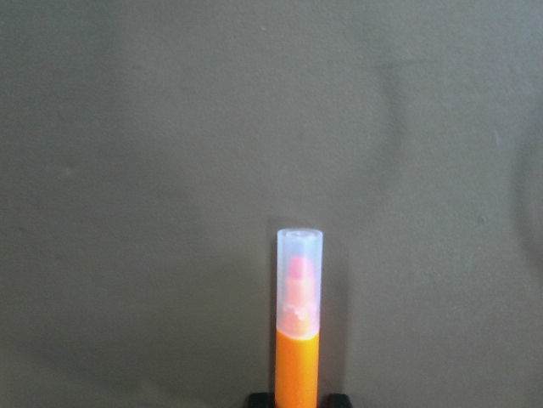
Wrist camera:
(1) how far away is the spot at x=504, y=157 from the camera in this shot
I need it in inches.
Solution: About 5.5 in
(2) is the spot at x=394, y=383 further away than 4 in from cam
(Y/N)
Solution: Y
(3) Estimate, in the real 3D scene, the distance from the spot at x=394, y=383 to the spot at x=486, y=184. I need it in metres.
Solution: About 0.081 m
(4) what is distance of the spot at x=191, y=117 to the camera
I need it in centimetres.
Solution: About 13.7 cm
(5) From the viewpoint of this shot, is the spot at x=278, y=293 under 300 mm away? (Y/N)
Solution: Y
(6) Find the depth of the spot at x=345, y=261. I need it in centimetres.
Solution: About 14.3 cm
